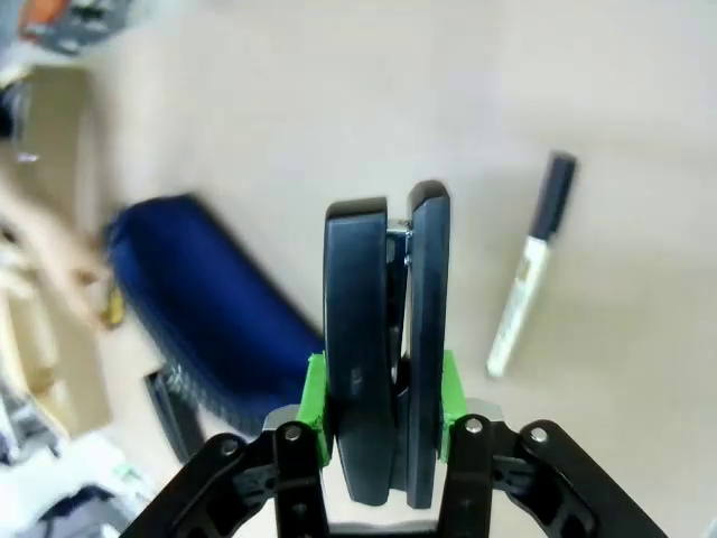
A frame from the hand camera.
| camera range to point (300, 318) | 0.294 m |
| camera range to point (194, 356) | 0.242 m |
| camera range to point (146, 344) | 0.403 m |
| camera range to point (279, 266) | 0.296 m |
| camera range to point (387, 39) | 0.224 m |
